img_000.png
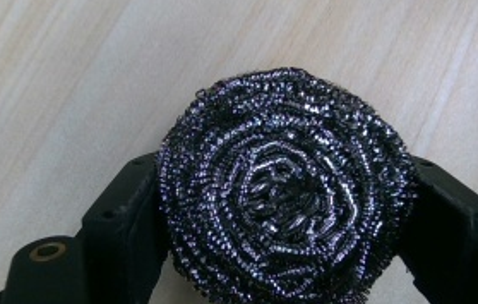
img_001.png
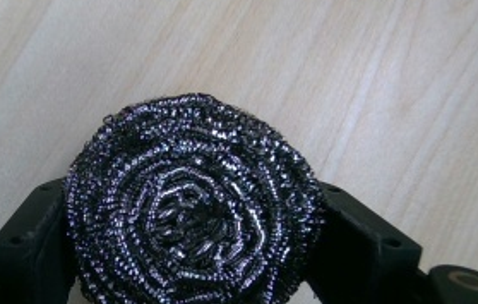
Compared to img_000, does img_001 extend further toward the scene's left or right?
right
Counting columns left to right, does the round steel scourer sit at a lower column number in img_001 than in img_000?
yes
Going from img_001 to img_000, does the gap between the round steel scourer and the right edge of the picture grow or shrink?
shrink
